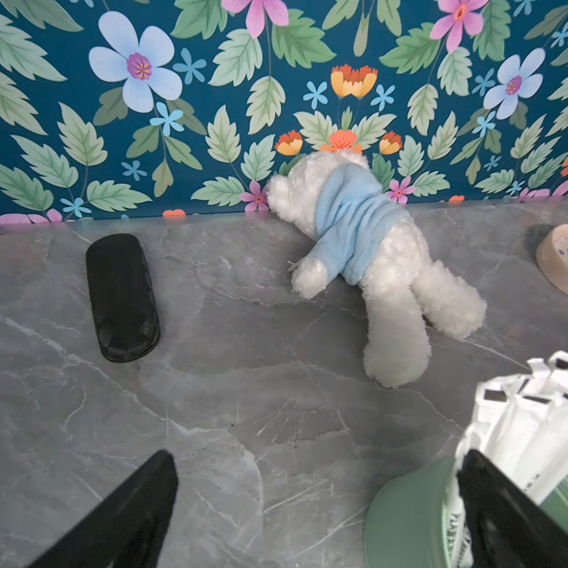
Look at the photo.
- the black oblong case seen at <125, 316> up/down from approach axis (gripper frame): 9.2 cm down
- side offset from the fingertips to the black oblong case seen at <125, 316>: 21.0 cm left
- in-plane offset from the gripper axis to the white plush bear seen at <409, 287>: 10.0 cm right, 7.9 cm down
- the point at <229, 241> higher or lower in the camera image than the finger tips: higher
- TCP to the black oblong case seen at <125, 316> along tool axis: 22.6 cm
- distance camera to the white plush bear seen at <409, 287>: 36.7 cm
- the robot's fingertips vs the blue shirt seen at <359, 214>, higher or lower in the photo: lower
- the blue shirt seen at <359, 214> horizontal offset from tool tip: 4.1 cm right
